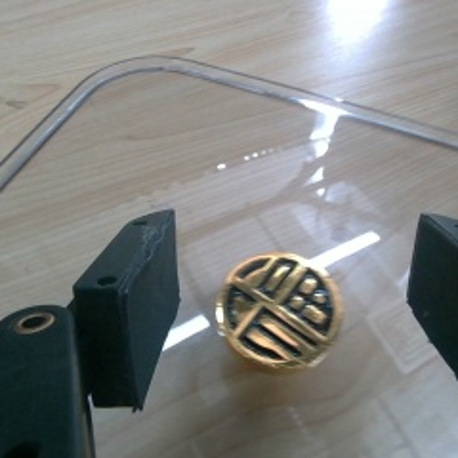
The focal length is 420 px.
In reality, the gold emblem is 0.033 m wide.
